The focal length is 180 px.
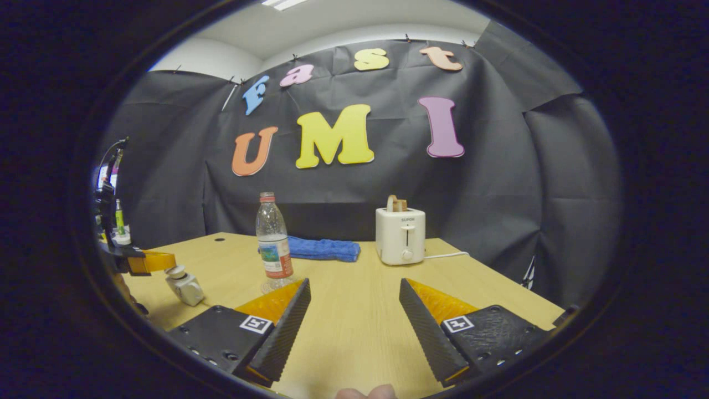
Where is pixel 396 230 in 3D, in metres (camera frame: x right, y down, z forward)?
(0.110, 0.081, 0.464)

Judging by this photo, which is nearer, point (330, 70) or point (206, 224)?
point (330, 70)

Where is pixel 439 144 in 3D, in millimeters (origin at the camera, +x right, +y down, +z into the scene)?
(337, -269, 623)

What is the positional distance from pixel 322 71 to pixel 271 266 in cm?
118.3

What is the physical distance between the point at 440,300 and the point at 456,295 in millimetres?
266

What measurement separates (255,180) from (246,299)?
767mm

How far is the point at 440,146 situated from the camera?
622 mm

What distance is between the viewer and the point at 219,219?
3.130 ft

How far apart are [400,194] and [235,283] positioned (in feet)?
2.157

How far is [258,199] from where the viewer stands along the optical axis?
2.777 ft

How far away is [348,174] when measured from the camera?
0.732 metres

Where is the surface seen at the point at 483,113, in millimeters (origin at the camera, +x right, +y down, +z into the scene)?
(576, -458, 542)

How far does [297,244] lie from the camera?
2.162 feet

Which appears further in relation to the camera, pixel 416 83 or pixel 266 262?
pixel 416 83

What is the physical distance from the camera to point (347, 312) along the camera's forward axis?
264mm

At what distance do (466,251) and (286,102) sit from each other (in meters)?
1.285

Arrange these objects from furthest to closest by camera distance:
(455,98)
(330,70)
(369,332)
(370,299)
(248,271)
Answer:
(330,70)
(455,98)
(248,271)
(370,299)
(369,332)

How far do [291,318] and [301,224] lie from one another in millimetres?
741

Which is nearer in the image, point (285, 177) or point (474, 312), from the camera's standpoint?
point (474, 312)

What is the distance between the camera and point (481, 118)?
0.550 meters

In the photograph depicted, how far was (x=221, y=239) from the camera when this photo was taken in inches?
29.03

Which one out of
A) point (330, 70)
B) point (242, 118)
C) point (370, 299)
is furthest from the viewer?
point (242, 118)

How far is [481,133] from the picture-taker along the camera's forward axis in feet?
1.837
